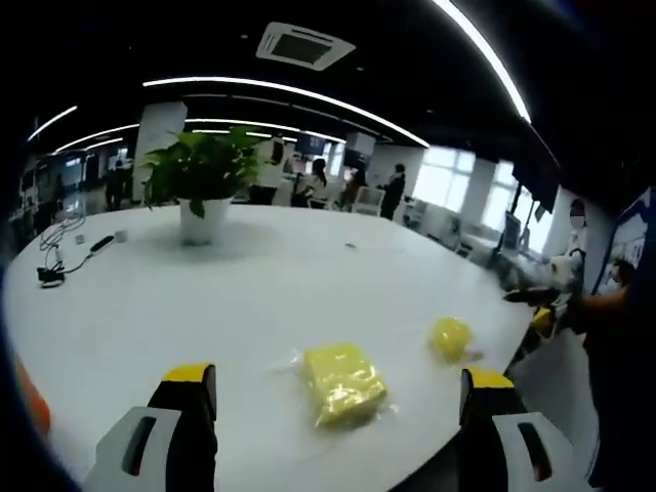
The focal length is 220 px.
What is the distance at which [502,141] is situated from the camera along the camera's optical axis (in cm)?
271.5

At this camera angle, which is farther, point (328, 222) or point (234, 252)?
point (328, 222)

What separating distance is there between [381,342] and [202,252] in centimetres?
45.0

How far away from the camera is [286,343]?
287 mm

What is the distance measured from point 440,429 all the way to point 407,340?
176 mm

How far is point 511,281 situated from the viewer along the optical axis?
0.79 m

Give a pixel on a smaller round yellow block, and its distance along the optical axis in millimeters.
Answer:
(451,336), 321 millimeters

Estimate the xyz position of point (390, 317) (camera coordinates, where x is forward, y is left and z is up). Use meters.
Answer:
(0.407, -0.100, -0.100)

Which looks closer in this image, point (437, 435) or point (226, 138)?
point (437, 435)

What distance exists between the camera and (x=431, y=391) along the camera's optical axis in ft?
0.83

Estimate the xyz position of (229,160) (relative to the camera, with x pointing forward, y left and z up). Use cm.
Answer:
(43.3, 26.7, 25.7)

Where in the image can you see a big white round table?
(308,277)

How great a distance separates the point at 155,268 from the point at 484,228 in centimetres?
482.1

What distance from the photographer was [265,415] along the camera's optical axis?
18.1 centimetres

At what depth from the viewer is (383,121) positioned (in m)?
3.83

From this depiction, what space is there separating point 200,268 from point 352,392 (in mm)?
390

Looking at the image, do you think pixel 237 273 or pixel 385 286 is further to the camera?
pixel 385 286

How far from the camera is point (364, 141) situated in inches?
218.14

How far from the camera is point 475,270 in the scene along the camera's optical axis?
86.9 cm

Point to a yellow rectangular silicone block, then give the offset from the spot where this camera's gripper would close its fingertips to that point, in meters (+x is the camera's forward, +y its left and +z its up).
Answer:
(343, 382), offset (0.080, -0.008, -0.072)

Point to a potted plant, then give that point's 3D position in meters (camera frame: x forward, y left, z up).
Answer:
(205, 220), at (0.475, 0.344, 0.117)
